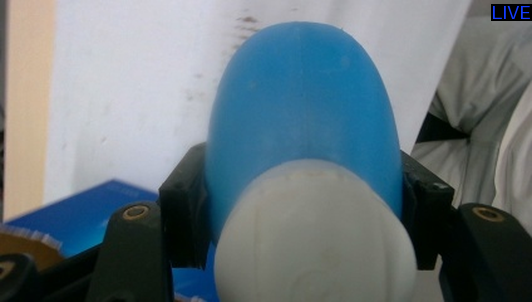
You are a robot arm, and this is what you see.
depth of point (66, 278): 66 millimetres
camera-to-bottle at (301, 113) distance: 73 millimetres
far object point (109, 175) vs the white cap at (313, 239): Point (109, 175)
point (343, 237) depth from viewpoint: 55 millimetres
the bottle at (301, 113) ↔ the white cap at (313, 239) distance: 34 millimetres
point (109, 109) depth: 384 millimetres
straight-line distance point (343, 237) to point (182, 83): 348 millimetres
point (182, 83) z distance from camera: 361 millimetres
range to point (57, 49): 375 millimetres
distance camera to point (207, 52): 348 millimetres
